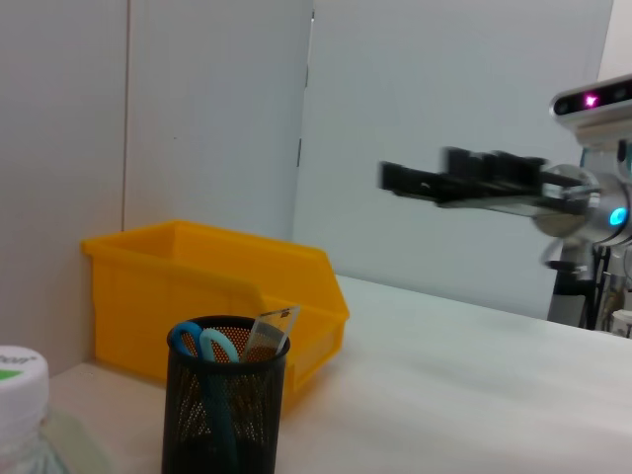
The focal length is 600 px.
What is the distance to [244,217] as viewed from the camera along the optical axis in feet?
2.675

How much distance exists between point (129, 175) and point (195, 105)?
122mm

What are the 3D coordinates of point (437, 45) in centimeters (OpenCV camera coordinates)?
(17.5, -26.2, 82.0)

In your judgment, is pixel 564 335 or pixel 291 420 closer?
pixel 291 420

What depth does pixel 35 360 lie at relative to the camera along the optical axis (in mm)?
191

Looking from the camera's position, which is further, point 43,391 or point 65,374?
point 65,374

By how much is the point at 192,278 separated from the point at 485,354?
363 millimetres

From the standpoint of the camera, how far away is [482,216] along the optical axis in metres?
0.850

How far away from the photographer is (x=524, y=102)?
798 millimetres

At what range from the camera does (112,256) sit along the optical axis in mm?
529

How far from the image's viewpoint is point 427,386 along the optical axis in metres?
0.590

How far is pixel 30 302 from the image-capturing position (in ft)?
1.647

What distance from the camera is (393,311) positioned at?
2.599 feet

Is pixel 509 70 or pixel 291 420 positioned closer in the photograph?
pixel 291 420

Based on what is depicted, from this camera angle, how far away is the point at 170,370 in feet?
1.293

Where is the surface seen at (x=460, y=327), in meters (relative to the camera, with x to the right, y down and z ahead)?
(0.190, 0.111, 0.758)

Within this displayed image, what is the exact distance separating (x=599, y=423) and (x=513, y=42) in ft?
1.583

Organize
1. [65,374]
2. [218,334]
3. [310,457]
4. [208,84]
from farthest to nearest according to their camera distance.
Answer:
[208,84] → [65,374] → [310,457] → [218,334]

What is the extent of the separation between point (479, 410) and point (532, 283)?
343 millimetres

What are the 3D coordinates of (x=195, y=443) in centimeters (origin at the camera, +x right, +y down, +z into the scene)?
(-7.3, 13.1, 38.7)

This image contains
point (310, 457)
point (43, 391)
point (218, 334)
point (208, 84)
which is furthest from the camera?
point (208, 84)

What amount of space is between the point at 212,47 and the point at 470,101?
361 mm

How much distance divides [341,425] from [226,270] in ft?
0.694
